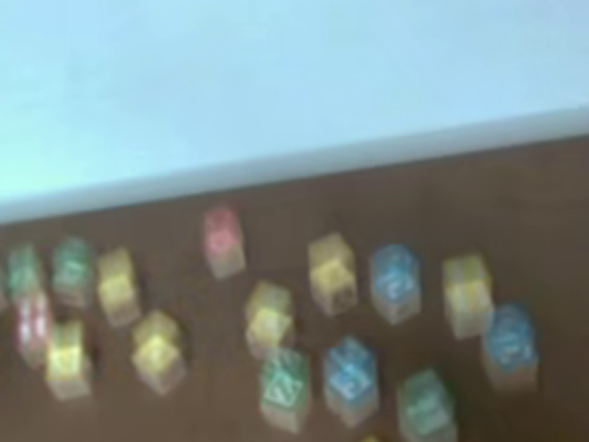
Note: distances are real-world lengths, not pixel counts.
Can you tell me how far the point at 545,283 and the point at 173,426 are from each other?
0.330 m

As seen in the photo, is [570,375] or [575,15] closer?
[570,375]

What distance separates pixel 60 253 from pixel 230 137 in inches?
8.37

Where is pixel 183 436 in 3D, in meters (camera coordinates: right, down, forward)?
(-0.087, 0.168, 0.533)

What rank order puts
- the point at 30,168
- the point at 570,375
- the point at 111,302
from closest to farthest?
the point at 570,375, the point at 111,302, the point at 30,168

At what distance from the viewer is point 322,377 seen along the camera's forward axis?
1.828 feet

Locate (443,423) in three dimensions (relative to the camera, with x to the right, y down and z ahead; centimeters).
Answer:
(10.1, 14.0, 48.7)

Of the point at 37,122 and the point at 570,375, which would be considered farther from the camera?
the point at 37,122

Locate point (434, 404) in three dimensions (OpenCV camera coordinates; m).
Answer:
(0.098, 0.130, 0.499)

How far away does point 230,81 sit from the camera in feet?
2.135

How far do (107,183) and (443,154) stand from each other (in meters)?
0.354

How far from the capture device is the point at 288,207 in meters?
0.702

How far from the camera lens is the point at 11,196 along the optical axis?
0.727 meters

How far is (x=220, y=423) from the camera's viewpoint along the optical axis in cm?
53.8

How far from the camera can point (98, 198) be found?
0.738 meters

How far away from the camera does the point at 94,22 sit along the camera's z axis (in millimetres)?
598

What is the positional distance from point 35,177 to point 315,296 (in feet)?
1.089

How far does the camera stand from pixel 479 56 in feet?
2.140

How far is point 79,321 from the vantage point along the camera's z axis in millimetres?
627

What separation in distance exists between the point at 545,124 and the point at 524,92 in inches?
1.95

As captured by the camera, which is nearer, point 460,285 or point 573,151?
point 460,285

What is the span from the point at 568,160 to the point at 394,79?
0.634 feet

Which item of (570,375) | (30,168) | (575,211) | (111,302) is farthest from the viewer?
(30,168)
